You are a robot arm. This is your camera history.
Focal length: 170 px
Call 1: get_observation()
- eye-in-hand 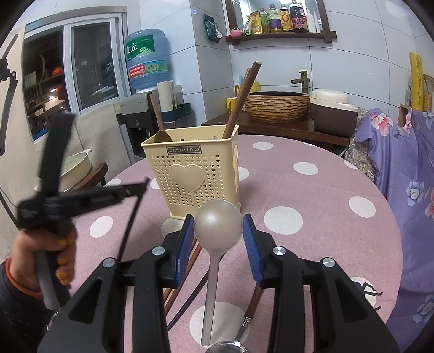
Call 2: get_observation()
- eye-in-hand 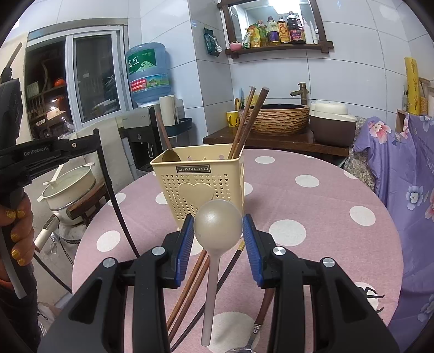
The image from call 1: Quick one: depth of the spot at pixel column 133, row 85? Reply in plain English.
The z-distance from the camera to the spot at pixel column 133, row 85 is 841 millimeters.
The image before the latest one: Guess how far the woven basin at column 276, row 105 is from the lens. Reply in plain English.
The photo places the woven basin at column 276, row 105 at a depth of 703 millimeters.
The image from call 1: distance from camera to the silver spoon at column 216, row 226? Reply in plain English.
Looking through the camera, the silver spoon at column 216, row 226 is about 112 millimeters away.
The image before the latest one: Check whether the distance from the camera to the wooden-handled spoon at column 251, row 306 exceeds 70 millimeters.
yes
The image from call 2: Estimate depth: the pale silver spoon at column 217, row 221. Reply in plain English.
Relative to the camera, the pale silver spoon at column 217, row 221 sits at a depth of 113 millimeters.
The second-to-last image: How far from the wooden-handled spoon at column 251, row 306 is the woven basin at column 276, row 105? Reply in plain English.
The woven basin at column 276, row 105 and the wooden-handled spoon at column 251, row 306 sit about 767 millimeters from each other.
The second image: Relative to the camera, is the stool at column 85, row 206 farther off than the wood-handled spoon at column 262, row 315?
yes
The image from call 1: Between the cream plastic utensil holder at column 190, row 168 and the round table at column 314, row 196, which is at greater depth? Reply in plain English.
Of the cream plastic utensil holder at column 190, row 168 and the round table at column 314, row 196, the one with the larger depth is the round table.
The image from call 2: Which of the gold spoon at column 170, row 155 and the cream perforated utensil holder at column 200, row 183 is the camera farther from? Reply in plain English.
From the camera's viewpoint, the farther of the gold spoon at column 170, row 155 and the cream perforated utensil holder at column 200, row 183 is the gold spoon.
